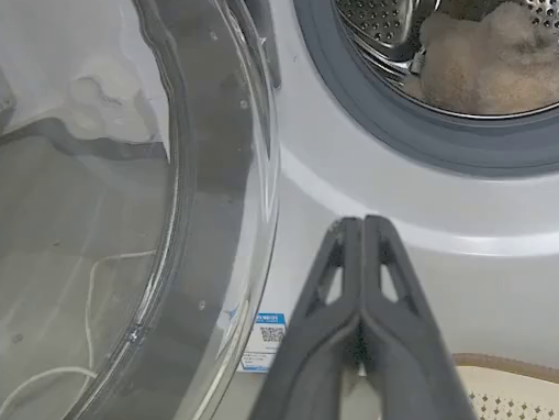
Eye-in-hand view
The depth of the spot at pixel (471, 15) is 72.6 centimeters.
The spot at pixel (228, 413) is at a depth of 67.4 centimeters.
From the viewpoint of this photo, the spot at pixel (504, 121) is 49.2 centimeters away.
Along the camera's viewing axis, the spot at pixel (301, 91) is 45.3 centimeters out.
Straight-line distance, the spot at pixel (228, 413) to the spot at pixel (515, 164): 45.2 centimeters.
